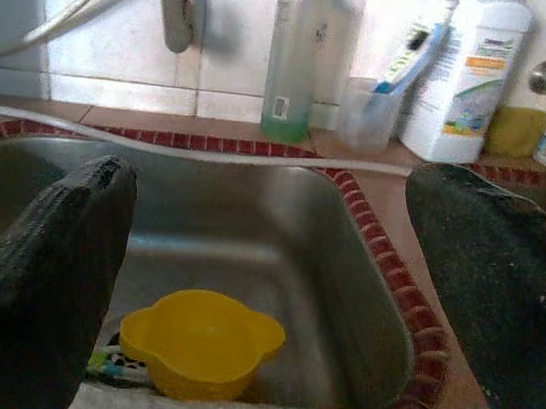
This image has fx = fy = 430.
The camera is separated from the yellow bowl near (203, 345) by 0.377 m.
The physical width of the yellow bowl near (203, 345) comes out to 0.108 m.
